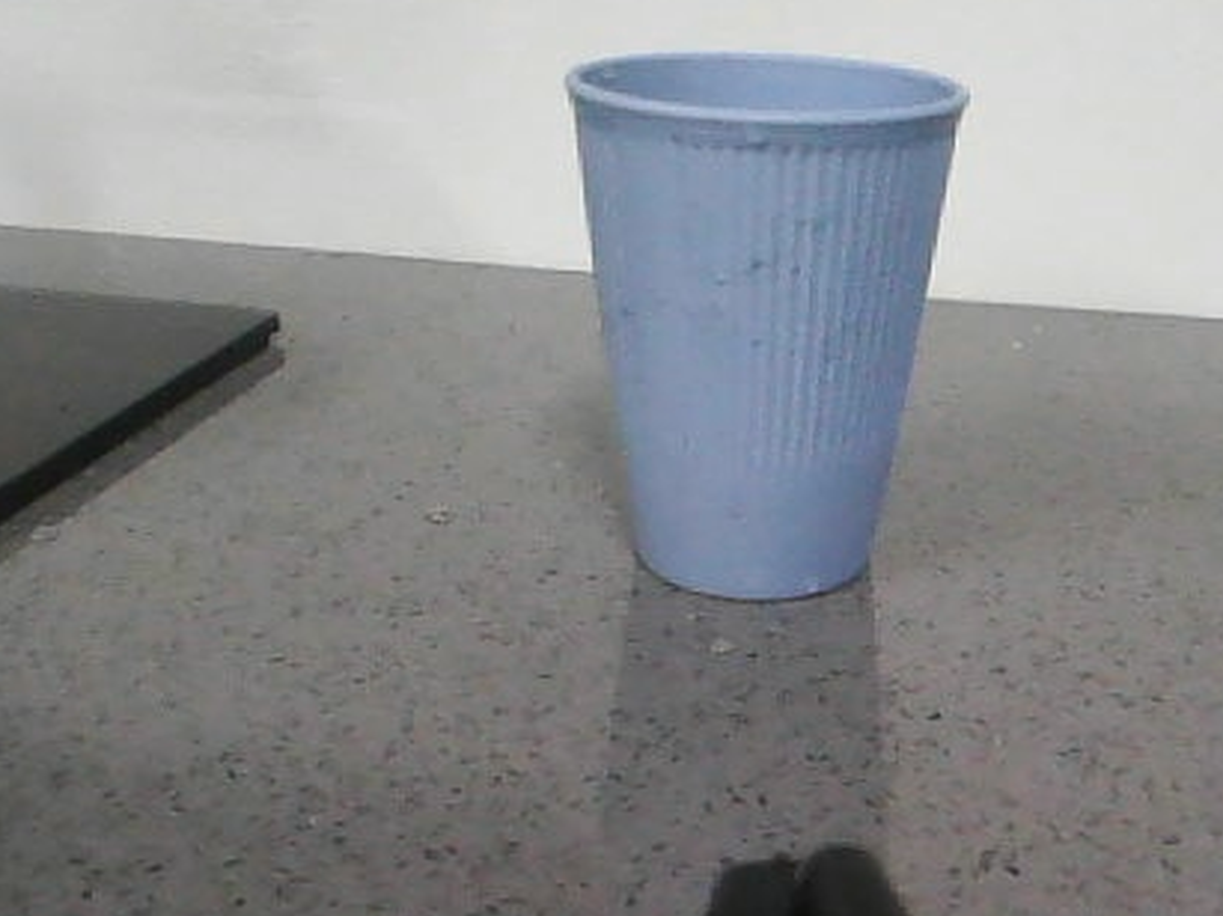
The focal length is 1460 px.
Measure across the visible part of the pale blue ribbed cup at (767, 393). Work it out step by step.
Real span ~ 12.5 cm
Endpoints: (767, 55), (767, 596)
Span in pixels = 596 - 55 = 541 px
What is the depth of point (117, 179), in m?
0.56
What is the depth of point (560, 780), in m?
0.27
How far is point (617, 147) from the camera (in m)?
0.28
